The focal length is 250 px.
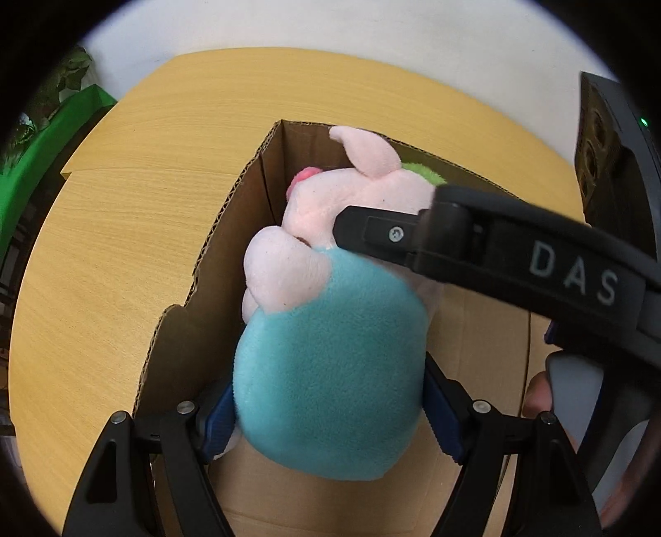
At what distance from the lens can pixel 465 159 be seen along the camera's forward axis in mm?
251

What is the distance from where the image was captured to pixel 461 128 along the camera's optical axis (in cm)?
27.6

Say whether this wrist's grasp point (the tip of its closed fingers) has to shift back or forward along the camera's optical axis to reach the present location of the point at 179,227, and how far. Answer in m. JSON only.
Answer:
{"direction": "forward", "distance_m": 0.051}

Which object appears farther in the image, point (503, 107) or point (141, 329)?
point (503, 107)

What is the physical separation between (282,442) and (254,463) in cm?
8.1

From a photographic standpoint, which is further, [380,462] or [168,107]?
[168,107]

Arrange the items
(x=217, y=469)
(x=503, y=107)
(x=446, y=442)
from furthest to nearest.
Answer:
(x=503, y=107) → (x=217, y=469) → (x=446, y=442)

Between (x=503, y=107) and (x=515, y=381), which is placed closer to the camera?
(x=515, y=381)

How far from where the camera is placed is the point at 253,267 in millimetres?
91

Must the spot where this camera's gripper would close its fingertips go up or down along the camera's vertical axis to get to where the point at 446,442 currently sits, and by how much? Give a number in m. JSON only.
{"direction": "down", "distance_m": 0.021}

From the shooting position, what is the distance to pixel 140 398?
0.232ft

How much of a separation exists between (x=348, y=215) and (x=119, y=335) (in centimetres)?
19.8

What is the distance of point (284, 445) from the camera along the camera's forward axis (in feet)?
0.288

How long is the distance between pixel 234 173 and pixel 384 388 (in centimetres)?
21.2

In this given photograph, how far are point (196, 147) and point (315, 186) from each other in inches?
7.97

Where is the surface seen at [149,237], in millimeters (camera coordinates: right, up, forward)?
(-159, 41, 176)

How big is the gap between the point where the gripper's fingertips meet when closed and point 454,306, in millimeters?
112

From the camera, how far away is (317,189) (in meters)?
0.102

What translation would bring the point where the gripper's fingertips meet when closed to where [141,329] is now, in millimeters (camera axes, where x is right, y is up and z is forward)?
(-147, 1, 22)

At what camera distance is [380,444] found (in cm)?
9.1

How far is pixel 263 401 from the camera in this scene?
0.283 feet

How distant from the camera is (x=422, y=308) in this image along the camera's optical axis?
10.6 cm

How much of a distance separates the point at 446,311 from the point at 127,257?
0.273 m

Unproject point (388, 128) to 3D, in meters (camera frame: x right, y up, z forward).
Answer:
(0.065, 0.181, 0.248)

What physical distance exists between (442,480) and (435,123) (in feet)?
1.293

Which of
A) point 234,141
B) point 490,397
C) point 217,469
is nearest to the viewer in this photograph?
point 217,469

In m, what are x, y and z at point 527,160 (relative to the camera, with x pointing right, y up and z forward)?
(0.323, 0.206, 0.288)
